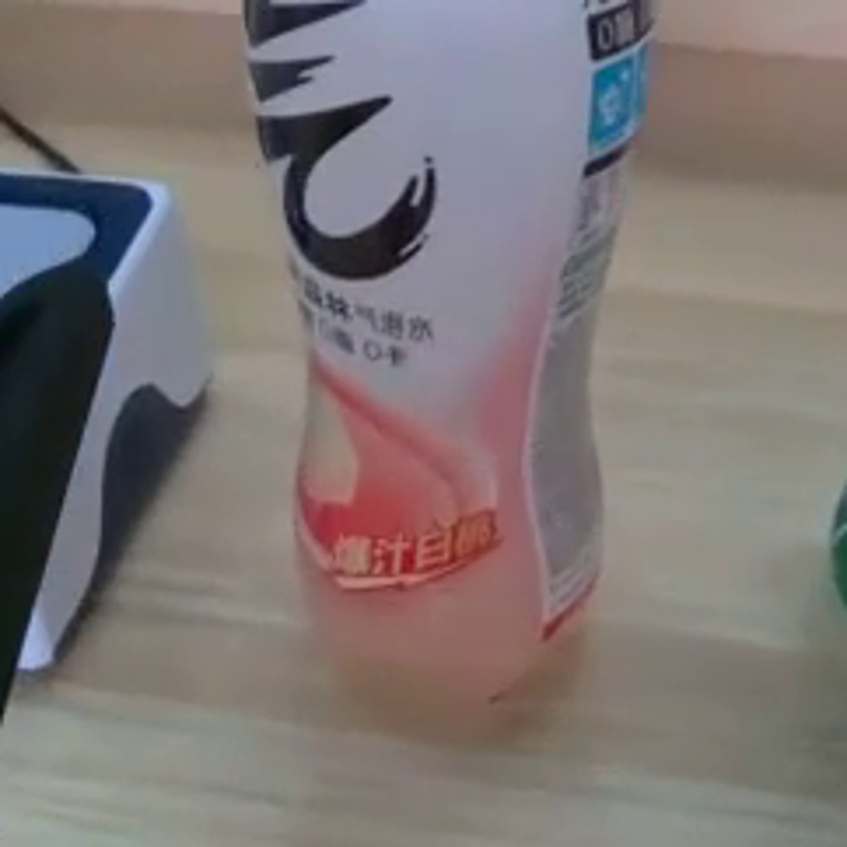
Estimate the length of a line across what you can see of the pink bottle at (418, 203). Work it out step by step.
True span ≈ 5.3 cm
Edges: (281, 203), (617, 203)
Span in pixels = 617 - 281 = 336 px
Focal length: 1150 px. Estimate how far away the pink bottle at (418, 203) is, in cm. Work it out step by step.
Distance = focal length · true span / span in pixels = 1150 · 5.3 / 336 = 18.1 cm
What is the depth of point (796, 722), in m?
0.260
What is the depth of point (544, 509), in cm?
22.0
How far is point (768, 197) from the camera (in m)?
0.440
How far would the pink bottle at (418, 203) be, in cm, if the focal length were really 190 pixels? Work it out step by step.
Distance = focal length · true span / span in pixels = 190 · 5.3 / 336 = 3.0 cm
